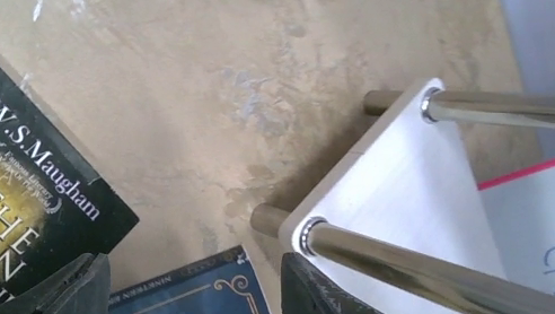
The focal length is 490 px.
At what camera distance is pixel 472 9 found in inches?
22.21

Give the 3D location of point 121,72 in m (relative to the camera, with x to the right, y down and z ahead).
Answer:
(-0.105, -0.056, 0.318)

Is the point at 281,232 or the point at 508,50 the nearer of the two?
the point at 281,232

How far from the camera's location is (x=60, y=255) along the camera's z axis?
0.290 metres

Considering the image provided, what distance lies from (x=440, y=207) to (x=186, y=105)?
9.93 inches

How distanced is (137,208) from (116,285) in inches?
2.27

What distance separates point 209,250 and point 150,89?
0.135 metres

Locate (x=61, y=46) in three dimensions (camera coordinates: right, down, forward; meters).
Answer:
(-0.135, -0.069, 0.292)

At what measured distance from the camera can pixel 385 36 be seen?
480 millimetres

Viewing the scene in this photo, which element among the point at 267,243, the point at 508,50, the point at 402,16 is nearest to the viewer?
the point at 267,243

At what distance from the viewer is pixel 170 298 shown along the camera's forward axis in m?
0.243

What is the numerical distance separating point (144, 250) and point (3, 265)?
101 millimetres

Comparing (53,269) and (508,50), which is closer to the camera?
(53,269)

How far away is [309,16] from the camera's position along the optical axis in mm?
417

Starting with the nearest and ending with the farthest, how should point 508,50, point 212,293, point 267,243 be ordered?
1. point 212,293
2. point 267,243
3. point 508,50

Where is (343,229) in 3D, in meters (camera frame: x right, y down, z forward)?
(0.045, 0.051, 0.344)

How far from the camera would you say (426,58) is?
525mm

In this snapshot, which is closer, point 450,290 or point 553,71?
point 450,290

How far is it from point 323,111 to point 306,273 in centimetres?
33.0

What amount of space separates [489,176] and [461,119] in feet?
0.856

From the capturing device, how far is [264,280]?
1.388 ft

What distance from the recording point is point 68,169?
287mm

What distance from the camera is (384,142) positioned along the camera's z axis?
39.7 cm
